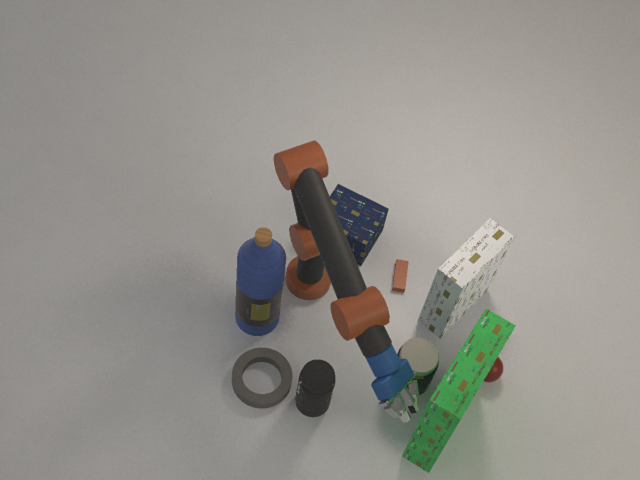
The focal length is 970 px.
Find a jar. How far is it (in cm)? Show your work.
Location: (315, 388)
Edge pixels: (298, 384), (332, 392)
Apparent size = sqrt((332 - 298)^2 + (392 - 384)^2) = 35 px
Real size: about 6.3 cm
Depth = focal length * real size / apparent size = 970 * 6.3 / 35 = 174.6 cm
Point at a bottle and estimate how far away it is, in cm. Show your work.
Location: (259, 283)
Edge pixels: (236, 280), (283, 282)
Apparent size = sqrt((283 - 236)^2 + (282 - 280)^2) = 47 px
Real size: about 8.5 cm
Depth = focal length * real size / apparent size = 970 * 8.5 / 47 = 175.4 cm
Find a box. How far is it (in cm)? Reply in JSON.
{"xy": [465, 277], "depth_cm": 177.2}
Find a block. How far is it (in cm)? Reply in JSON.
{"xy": [400, 275], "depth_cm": 199.0}
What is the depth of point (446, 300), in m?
1.827
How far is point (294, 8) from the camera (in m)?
2.373
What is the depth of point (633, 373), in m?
1.939
